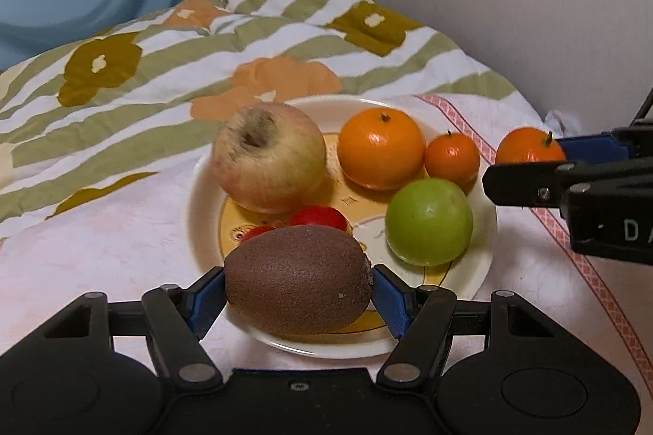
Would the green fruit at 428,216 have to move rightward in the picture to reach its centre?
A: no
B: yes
A: no
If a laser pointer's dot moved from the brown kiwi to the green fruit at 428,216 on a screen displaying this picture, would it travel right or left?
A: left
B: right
B: right
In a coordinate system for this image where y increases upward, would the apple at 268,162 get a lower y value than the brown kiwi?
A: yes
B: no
B: no
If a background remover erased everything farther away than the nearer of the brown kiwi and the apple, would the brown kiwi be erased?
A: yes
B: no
B: no
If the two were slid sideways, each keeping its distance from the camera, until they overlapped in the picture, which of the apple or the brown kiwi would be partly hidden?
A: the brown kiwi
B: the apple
B: the apple
